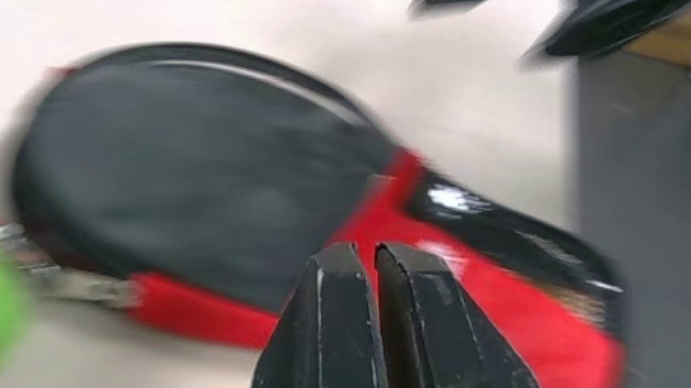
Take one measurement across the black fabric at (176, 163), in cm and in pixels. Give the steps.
Physical span ≈ 14.4 cm
Endpoints: (30, 131), (357, 203)
Apparent span = √((357 − 30)² + (203 − 131)²) = 335 px
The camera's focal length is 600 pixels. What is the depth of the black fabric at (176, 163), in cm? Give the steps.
Distance = focal length × physical span ÷ apparent span = 600 × 14.4 ÷ 335 = 25.8 cm
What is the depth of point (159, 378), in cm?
20.3
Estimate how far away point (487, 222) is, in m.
0.265
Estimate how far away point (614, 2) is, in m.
0.199
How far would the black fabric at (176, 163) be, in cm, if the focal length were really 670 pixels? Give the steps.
Distance = focal length × physical span ÷ apparent span = 670 × 14.4 ÷ 335 = 28.8 cm
